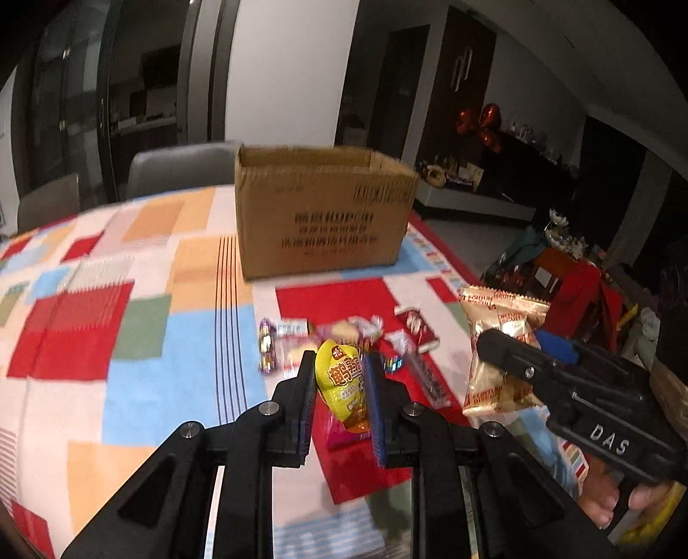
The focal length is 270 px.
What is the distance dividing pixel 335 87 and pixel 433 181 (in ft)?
4.276

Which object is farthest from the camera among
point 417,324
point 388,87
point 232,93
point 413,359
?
point 388,87

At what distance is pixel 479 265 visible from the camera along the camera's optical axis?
1948 millimetres

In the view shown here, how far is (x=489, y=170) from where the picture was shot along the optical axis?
2.378m

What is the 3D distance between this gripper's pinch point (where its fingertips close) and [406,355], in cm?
16.0

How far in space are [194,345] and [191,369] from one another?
3.1cm

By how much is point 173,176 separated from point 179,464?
29.66 inches

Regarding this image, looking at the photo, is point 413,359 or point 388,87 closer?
point 413,359

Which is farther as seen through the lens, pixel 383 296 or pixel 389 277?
pixel 389 277

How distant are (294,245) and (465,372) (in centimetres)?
26.0

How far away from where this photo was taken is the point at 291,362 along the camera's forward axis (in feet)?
0.830

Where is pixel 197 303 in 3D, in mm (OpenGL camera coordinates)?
(-179, -14, -295)

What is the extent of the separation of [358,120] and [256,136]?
2594 mm

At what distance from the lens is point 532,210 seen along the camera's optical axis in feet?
8.779

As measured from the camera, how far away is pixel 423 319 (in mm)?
308

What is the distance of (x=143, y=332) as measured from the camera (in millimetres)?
246

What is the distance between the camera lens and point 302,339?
275mm

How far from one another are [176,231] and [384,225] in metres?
0.367

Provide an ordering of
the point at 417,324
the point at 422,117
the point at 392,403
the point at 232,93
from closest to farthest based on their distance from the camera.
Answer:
the point at 392,403
the point at 417,324
the point at 232,93
the point at 422,117

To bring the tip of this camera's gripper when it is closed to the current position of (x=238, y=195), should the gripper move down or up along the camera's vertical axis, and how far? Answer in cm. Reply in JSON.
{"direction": "up", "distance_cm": 14.0}

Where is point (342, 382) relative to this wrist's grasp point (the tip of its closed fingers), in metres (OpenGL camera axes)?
(0.001, -0.003, 0.023)

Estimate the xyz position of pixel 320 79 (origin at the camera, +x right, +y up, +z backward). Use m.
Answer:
(-0.098, 1.069, -1.009)

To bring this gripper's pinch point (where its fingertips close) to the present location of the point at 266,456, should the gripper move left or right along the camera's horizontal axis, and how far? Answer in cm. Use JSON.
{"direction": "left", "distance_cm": 2.1}

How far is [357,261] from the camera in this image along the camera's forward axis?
14.89 inches

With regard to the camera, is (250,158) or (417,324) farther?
(250,158)

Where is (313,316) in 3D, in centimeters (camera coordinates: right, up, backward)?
(-3.2, -2.8, -31.2)

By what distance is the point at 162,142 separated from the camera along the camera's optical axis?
2224 mm
